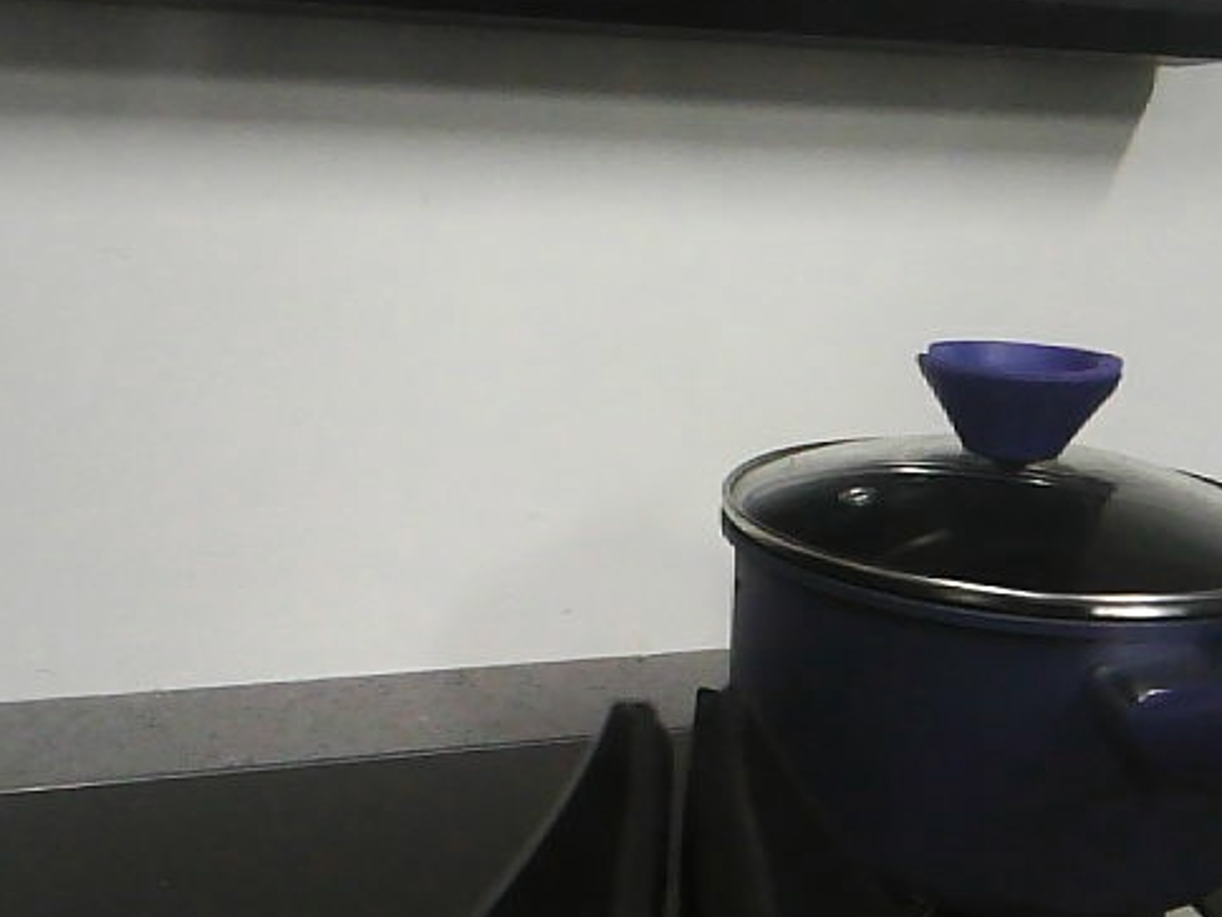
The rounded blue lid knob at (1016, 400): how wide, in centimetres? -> 4.3 centimetres
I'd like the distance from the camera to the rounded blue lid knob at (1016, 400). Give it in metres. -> 0.337 metres
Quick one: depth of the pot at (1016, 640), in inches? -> 11.6 inches
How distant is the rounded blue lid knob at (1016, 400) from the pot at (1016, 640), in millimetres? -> 73 millimetres
